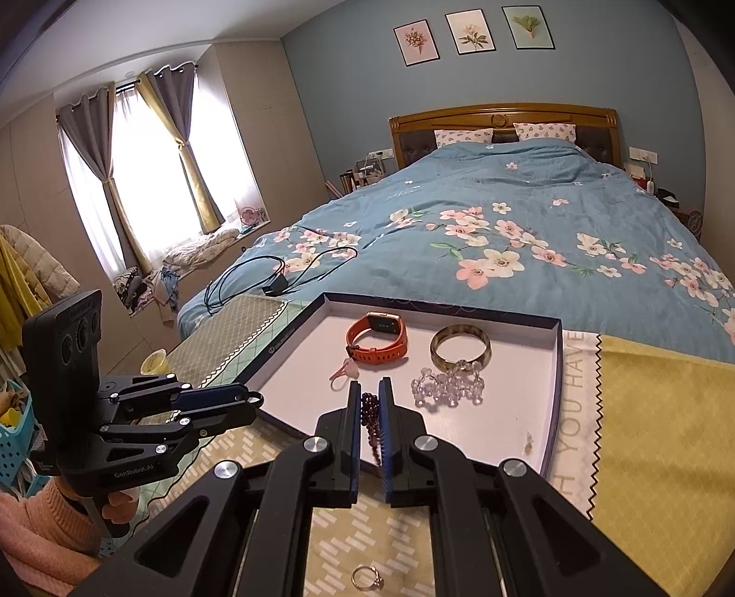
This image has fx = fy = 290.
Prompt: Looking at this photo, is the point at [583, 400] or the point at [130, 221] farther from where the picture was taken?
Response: The point at [130, 221]

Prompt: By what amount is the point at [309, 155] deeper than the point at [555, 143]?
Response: Around 1.38m

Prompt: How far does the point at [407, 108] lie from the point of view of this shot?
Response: Around 2.01m

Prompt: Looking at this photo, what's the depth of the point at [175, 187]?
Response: Around 1.99m

